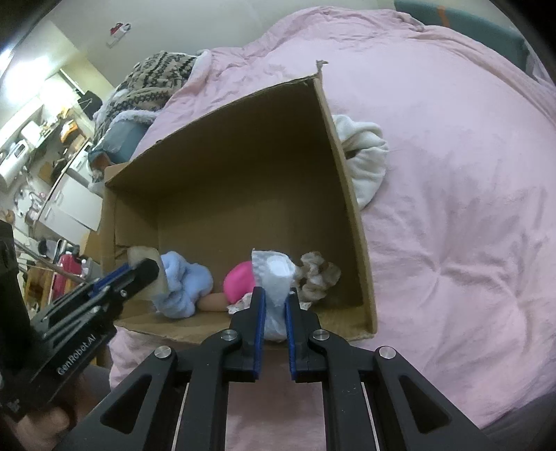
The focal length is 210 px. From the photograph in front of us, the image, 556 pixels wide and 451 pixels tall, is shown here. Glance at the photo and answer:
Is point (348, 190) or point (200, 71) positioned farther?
point (200, 71)

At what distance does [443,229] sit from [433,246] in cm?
2.3

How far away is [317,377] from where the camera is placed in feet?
0.21

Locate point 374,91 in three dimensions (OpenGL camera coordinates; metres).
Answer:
(0.195, 0.296, -0.314)

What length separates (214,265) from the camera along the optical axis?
0.834 feet

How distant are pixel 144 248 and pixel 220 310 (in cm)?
11.5

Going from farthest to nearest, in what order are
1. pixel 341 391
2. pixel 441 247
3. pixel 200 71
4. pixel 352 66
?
pixel 200 71, pixel 352 66, pixel 441 247, pixel 341 391

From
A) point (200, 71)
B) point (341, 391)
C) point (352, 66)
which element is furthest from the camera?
point (200, 71)

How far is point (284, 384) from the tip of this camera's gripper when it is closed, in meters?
0.11

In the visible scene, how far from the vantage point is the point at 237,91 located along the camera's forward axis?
58.8 cm

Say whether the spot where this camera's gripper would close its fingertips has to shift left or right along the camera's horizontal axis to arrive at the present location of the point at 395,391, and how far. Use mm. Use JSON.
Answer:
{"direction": "right", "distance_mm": 36}

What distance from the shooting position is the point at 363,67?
1.288ft

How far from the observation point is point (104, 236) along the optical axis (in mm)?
207

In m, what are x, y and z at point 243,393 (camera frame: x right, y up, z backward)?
(-0.035, -0.162, -0.183)

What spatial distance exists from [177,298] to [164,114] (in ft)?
2.14

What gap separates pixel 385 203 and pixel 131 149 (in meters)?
0.65

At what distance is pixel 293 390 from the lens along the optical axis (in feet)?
0.54

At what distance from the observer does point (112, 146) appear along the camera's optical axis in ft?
1.36

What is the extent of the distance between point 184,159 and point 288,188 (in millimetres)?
123

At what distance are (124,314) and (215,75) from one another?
1.02m

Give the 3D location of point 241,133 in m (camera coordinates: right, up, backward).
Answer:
(-0.034, 0.104, -0.186)

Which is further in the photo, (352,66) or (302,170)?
(352,66)

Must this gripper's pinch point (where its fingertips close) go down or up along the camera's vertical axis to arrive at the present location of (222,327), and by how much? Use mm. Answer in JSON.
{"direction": "down", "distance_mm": 39}

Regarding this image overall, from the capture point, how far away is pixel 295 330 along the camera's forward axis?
84mm

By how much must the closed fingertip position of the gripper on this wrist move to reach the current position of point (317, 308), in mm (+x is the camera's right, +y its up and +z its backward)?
(38, -28, -62)

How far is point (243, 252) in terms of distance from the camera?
0.792 feet

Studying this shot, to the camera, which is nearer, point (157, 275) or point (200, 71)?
point (157, 275)
